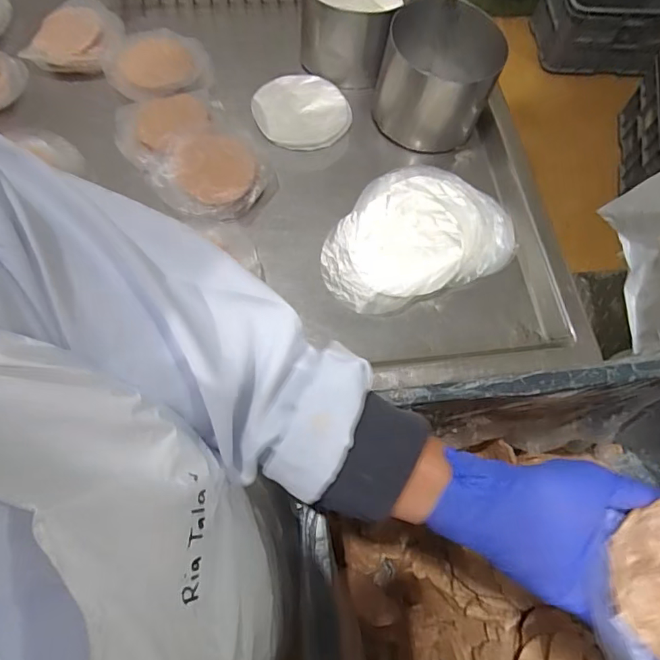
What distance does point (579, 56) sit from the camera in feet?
6.078

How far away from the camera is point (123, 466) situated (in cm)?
20.5

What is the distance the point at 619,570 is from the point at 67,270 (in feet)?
1.111

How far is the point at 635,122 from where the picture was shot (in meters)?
1.693

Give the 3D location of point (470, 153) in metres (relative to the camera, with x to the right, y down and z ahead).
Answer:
(0.181, -0.228, 0.621)

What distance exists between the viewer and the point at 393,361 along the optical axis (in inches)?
19.35

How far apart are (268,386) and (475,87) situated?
45.0 cm

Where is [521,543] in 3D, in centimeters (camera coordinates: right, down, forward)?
(11.1, 12.4, 28.0)

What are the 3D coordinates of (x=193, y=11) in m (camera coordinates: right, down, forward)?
(-0.201, -0.468, 0.708)

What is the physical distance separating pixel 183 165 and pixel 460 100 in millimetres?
335

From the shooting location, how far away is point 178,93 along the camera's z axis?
1.926 ft

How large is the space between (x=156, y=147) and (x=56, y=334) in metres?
0.418

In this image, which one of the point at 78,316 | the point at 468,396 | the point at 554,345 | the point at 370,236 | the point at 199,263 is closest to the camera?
the point at 78,316

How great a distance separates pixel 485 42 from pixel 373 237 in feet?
0.952

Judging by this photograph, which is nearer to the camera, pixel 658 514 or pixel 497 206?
pixel 658 514

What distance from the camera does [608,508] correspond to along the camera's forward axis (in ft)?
0.976

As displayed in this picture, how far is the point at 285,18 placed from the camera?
2.416ft

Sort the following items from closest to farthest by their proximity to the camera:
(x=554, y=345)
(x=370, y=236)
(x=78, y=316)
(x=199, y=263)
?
(x=78, y=316), (x=199, y=263), (x=554, y=345), (x=370, y=236)

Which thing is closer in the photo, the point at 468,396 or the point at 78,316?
the point at 78,316

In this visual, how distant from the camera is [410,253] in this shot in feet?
1.750

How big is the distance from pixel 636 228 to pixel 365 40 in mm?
660

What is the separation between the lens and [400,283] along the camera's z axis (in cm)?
52.3
